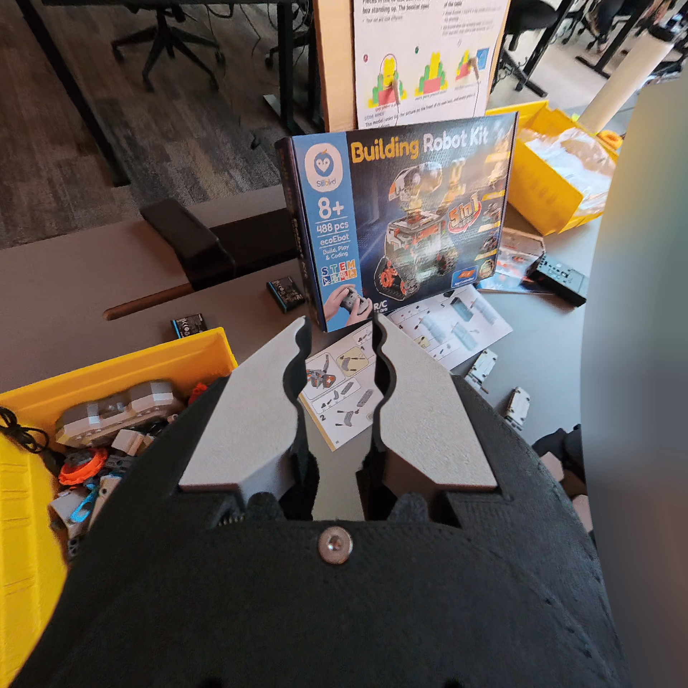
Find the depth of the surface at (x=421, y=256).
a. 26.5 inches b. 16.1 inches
b
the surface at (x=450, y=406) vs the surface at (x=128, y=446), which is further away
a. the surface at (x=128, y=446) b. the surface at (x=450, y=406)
a
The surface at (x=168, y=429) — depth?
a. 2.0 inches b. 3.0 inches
b
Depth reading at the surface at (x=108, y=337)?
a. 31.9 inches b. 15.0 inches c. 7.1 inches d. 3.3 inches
b
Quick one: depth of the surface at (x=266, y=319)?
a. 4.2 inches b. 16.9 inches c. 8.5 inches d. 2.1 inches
b
